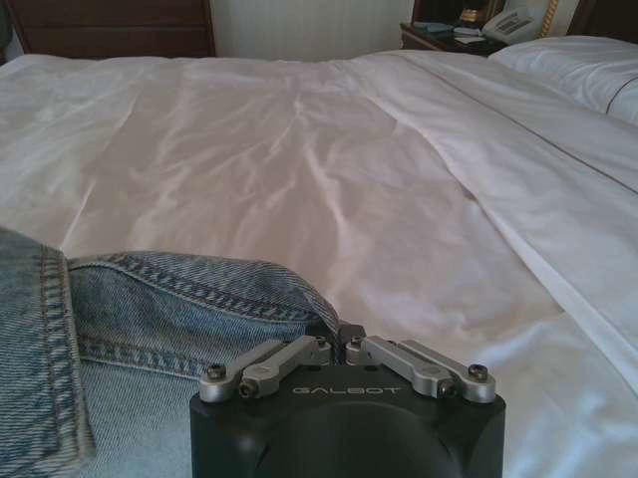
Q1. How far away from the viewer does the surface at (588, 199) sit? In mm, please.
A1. 532 millimeters

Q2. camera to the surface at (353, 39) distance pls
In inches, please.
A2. 125.7 inches

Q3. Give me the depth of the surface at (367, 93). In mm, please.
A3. 1066 millimeters

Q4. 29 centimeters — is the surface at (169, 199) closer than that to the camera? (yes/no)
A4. No

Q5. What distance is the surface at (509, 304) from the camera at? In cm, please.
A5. 44.4 centimeters

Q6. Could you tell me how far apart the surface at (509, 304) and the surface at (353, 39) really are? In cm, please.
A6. 325.3 centimeters

